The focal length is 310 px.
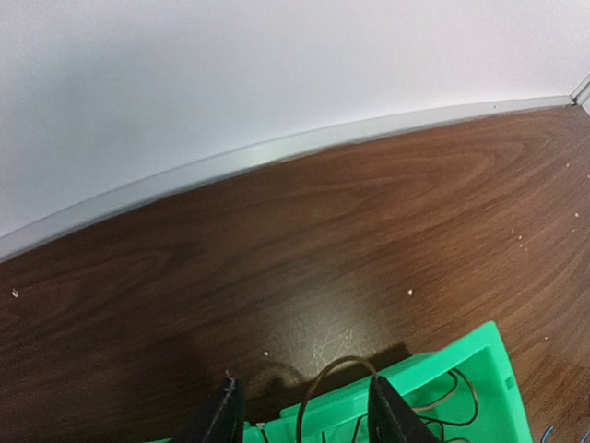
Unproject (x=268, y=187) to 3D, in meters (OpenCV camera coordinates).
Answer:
(-0.026, -0.033, 0.237)

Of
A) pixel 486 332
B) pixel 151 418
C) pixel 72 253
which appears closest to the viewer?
pixel 486 332

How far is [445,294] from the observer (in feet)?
0.720

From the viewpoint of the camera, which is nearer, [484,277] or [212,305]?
[212,305]

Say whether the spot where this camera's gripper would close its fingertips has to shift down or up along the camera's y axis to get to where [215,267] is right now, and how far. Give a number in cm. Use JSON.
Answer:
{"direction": "up", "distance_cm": 2.8}

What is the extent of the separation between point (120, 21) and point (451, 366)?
24.2 centimetres

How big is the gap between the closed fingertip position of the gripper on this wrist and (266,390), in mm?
99

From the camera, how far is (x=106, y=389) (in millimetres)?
159

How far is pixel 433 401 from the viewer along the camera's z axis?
0.576ft

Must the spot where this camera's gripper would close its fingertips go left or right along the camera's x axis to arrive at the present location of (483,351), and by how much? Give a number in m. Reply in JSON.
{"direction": "right", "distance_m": 0.089}

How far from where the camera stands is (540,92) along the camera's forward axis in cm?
39.3

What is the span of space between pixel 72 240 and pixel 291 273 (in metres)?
0.174

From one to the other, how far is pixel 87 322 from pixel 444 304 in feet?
0.862

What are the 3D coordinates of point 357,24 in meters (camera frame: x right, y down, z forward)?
(0.040, -0.151, 0.191)

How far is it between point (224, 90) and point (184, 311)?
15.6 centimetres

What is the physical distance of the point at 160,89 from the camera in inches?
7.01

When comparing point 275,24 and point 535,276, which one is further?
point 535,276

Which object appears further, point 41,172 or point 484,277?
point 484,277

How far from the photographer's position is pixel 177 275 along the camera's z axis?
0.655 ft

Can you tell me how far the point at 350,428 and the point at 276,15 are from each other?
0.872ft

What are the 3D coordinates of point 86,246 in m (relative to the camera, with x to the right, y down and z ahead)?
(-0.164, 0.012, 0.196)

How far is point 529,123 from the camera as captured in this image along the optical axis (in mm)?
341

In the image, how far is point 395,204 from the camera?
0.807 ft

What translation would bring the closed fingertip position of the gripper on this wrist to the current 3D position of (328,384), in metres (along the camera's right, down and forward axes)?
(0.016, 0.046, 0.091)

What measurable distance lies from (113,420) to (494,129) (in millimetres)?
464

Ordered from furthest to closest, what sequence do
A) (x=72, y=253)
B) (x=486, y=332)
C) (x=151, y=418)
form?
(x=72, y=253) > (x=151, y=418) > (x=486, y=332)

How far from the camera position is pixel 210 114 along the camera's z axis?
21.9 cm
